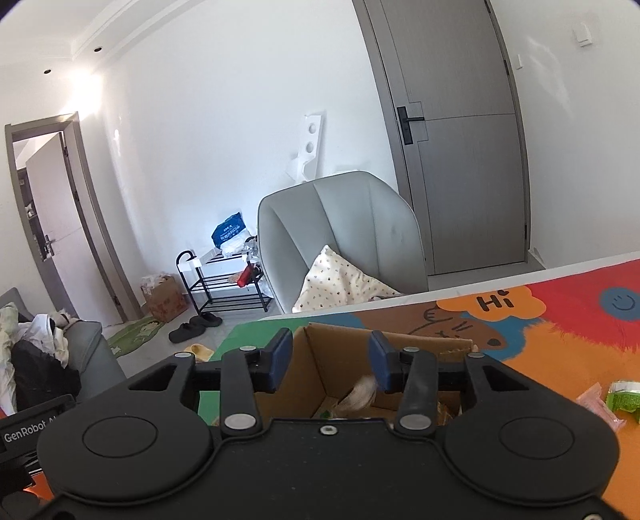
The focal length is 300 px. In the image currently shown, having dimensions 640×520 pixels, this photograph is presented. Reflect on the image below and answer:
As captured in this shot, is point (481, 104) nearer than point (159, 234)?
Yes

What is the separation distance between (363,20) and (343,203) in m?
1.315

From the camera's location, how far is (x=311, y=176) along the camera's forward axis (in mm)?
1650

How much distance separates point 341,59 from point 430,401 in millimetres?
1811

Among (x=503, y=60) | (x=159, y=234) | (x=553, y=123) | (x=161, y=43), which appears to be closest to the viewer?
(x=553, y=123)

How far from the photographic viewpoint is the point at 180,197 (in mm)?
1951

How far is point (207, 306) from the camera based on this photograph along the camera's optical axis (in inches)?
85.47

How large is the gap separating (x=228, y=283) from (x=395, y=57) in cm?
185.0

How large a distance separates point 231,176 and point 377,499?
199.7cm

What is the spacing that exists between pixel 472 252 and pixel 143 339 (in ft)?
8.029

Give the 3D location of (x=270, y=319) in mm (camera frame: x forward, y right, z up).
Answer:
(488, -98, -93)

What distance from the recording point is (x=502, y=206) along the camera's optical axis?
1.606m

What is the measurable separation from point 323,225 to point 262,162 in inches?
44.65

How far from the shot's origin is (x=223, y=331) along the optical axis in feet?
6.042

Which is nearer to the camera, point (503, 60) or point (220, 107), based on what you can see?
point (503, 60)

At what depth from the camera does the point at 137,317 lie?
2268mm

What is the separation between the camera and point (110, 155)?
6.231 ft

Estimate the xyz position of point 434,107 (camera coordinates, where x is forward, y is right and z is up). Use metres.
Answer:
(1.451, 0.594, 0.881)

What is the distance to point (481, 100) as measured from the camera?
1.371 m

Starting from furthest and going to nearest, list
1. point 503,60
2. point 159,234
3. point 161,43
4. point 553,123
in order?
point 159,234, point 161,43, point 503,60, point 553,123

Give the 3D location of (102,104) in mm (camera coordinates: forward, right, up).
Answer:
(1702, -1911, 1347)

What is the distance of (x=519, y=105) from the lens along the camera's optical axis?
51.62 inches

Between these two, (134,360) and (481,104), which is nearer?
(481,104)
